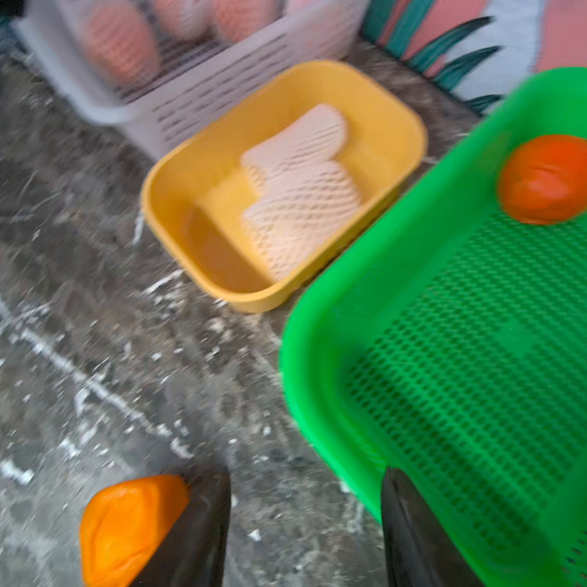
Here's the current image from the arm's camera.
the orange at column 553, row 175 horizontal side vs hand: Right
fingertip-to-yellow tray at column 199, row 193 distance: 12.6 inches
the white basket at column 209, row 75 above/below tool axis (wrist cam): Up by 4.3 inches
